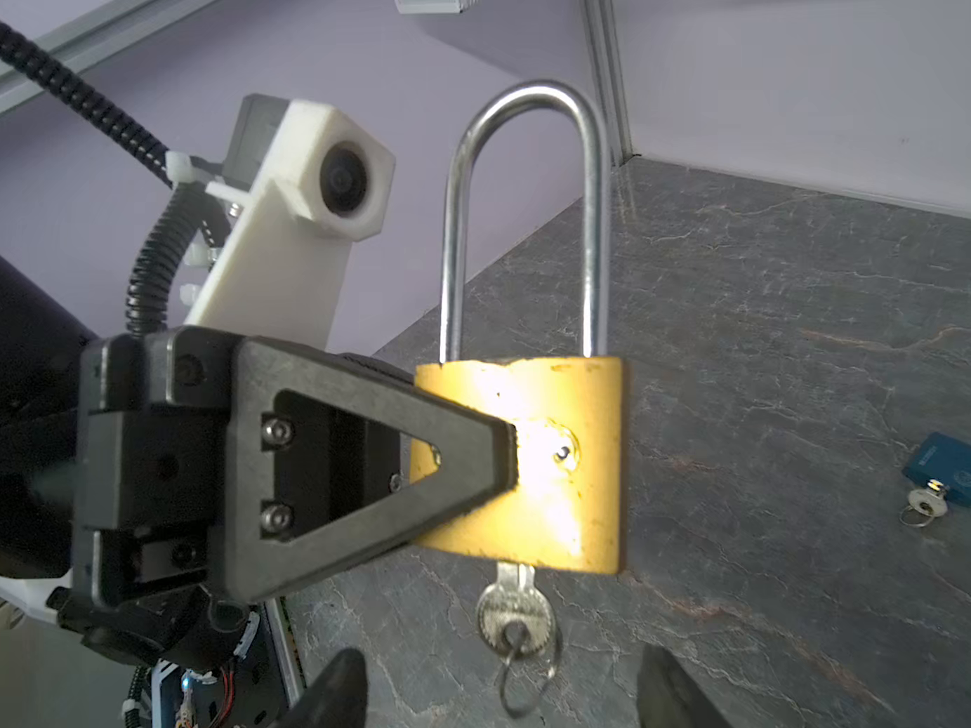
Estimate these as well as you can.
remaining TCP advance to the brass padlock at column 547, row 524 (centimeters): 2
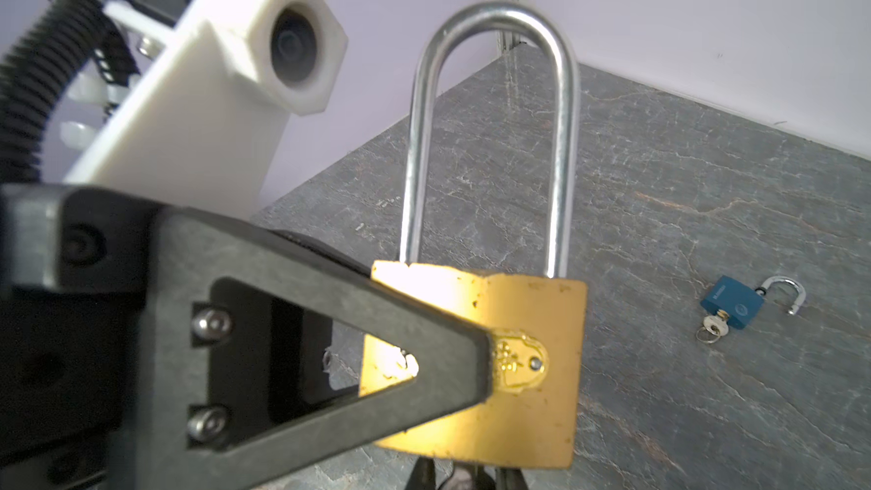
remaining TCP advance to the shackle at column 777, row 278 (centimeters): 22
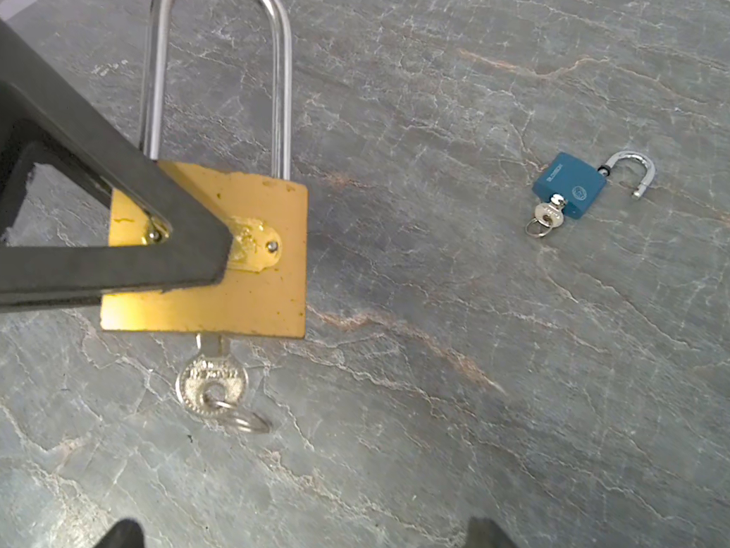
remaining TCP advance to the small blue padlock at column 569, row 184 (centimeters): 26
